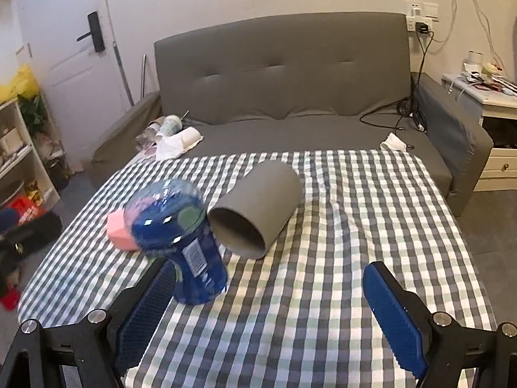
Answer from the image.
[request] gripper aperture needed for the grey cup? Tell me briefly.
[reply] Roughly 0.068m.
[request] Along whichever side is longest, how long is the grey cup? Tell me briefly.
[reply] Estimated 0.116m.
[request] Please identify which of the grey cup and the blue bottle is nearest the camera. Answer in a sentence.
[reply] The blue bottle is nearer.
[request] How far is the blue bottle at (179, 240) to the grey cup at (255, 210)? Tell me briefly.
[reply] Close to 0.081m.
